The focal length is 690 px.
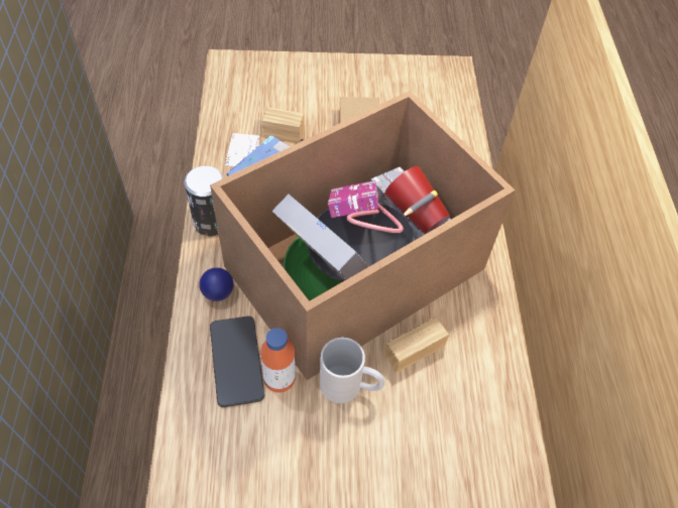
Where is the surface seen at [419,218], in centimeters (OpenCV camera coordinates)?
(13.1, -5.8, 112.8)

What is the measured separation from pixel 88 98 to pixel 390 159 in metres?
0.783

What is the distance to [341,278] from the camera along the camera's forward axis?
44.46 inches

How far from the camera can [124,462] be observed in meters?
1.638

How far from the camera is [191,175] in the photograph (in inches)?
46.04

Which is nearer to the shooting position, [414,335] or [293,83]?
[414,335]

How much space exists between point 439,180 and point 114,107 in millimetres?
1466

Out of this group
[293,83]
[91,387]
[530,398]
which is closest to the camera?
[530,398]

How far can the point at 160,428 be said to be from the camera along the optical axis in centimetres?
104.6

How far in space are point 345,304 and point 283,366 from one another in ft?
0.437

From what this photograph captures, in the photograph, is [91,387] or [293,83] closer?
[293,83]

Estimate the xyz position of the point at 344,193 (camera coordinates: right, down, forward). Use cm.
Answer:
(0.9, -10.1, 115.1)

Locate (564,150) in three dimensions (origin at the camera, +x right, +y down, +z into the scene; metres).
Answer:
(0.450, -0.206, 1.373)

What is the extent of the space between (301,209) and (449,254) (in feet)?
0.792

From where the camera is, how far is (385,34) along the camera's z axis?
2.563 meters

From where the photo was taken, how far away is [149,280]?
6.307 ft

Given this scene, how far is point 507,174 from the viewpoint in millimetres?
1769

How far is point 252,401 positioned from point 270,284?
195 mm

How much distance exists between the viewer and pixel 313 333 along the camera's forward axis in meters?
0.981

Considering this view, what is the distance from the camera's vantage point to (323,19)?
2597 millimetres

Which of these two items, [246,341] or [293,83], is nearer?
[246,341]

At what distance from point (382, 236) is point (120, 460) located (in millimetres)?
899

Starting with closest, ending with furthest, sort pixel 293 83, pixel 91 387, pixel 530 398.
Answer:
pixel 530 398, pixel 293 83, pixel 91 387
